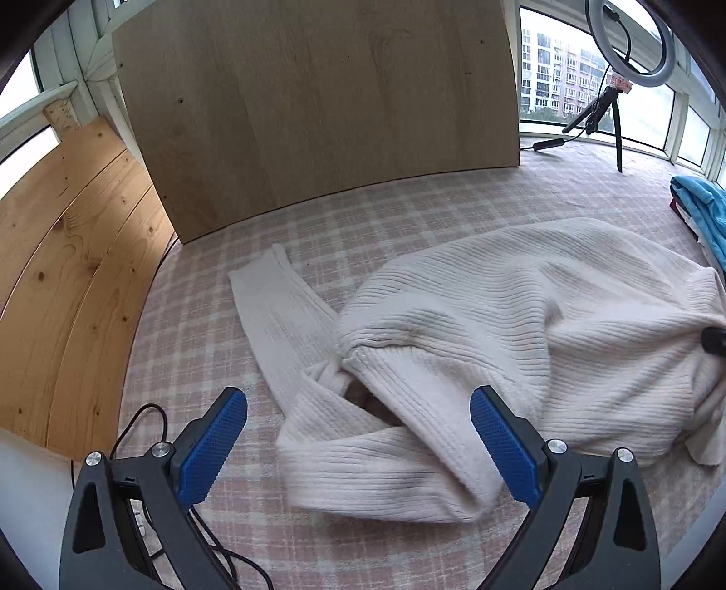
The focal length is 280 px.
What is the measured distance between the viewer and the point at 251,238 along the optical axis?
0.313 m

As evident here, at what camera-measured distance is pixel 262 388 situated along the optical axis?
20.0cm

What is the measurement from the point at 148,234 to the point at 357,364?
0.395 m

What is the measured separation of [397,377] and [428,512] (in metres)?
0.077

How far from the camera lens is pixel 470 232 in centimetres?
25.6

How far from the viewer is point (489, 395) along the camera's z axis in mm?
95

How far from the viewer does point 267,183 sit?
1.087 ft

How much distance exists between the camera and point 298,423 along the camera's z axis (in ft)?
0.480

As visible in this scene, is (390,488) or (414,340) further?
(414,340)

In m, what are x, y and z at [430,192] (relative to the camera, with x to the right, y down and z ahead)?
(0.088, -0.143, 0.310)

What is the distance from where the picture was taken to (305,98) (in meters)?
0.264

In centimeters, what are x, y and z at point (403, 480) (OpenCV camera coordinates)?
(2.3, 8.6, 12.2)

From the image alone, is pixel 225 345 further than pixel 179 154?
No

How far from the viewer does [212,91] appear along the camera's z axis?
0.764 feet

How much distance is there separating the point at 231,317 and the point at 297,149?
0.224m

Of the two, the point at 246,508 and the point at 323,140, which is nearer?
the point at 246,508

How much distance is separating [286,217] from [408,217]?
147 millimetres
